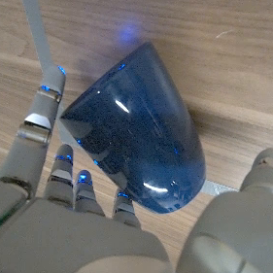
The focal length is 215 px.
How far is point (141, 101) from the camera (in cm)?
13.4
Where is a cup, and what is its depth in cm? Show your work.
Position in the image: (142, 128)
Opposite edges: (106, 174), (183, 105)
Apparent size = sqrt((183 - 106)**2 + (174 - 105)**2) = 103 px
True size ~ 7.3 cm
Distance = focal length * true size / apparent size = 215 * 7.3 / 103 = 15.2 cm
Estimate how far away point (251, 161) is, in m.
0.194
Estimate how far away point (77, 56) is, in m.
0.208
